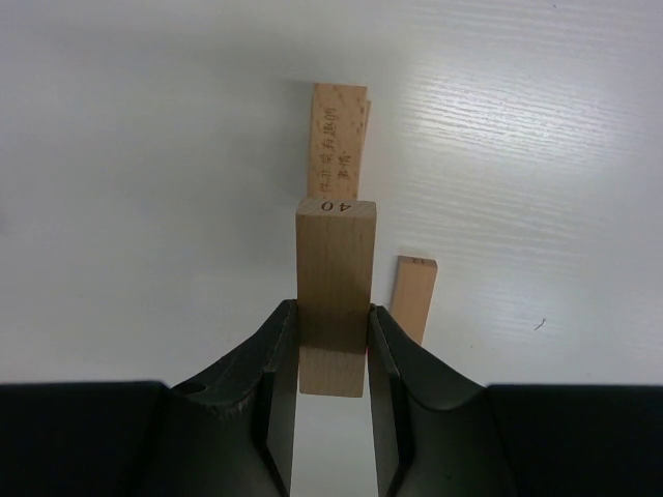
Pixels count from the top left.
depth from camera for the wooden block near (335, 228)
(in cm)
I'd say 12cm.
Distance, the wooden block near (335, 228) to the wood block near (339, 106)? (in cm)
Approximately 10cm.
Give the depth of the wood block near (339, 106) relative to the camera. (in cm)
Around 20cm.
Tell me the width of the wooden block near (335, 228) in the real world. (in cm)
Just about 2cm.
